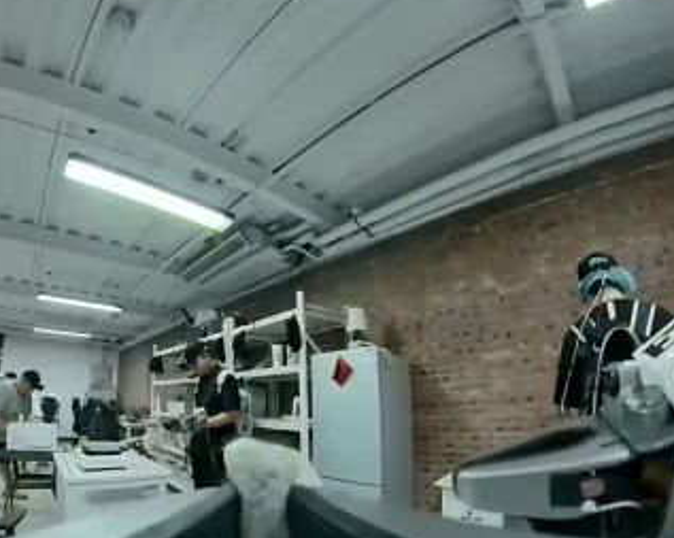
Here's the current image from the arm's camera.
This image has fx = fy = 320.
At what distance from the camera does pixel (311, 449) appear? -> 2.00 m
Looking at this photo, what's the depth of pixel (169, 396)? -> 3.75 m
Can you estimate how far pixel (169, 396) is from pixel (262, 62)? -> 4.06 m
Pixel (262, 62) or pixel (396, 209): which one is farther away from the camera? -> pixel (396, 209)
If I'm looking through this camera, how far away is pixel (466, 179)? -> 2.09 m
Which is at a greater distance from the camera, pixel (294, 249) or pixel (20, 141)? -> pixel (294, 249)
